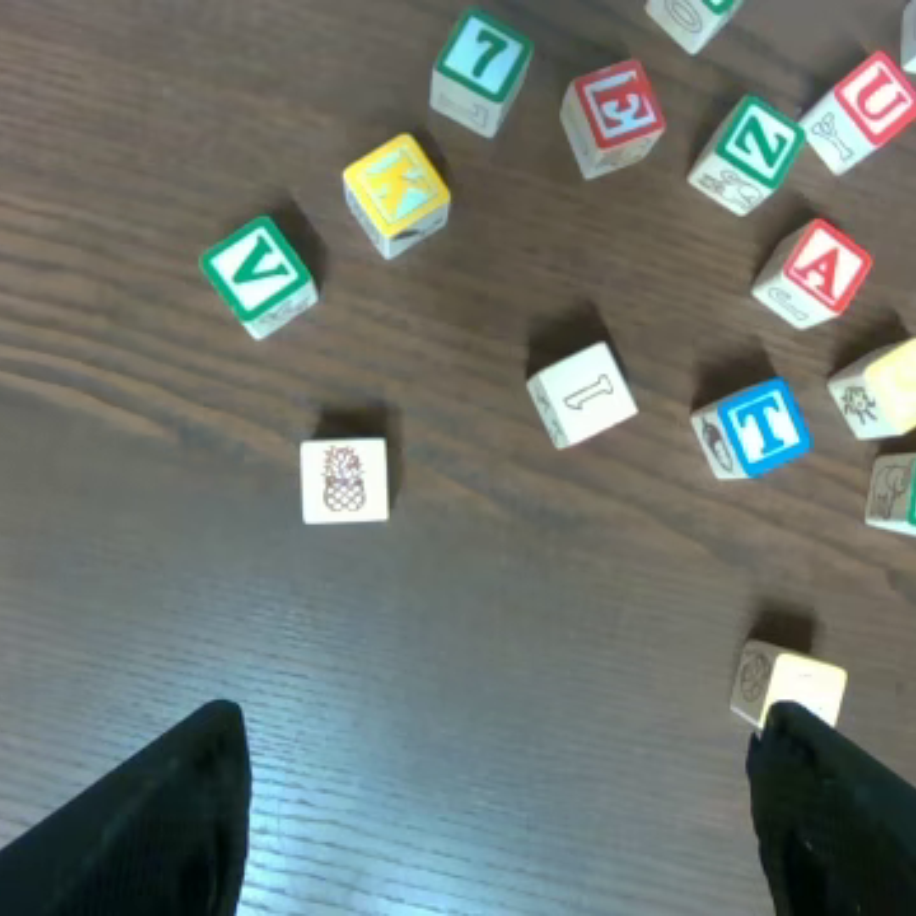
Is the pineapple block @ [344, 461] more than 500 millimetres distant from the gripper fingertips along a straight line? Yes or no?
no

Looking at the frame, which way is the red-lettered cube @ [812, 276] from the pineapple block @ [344, 461], up or down?
up

left or right: which way does the pineapple block @ [344, 461] go to reach the red-lettered cube @ [812, 276]?
right

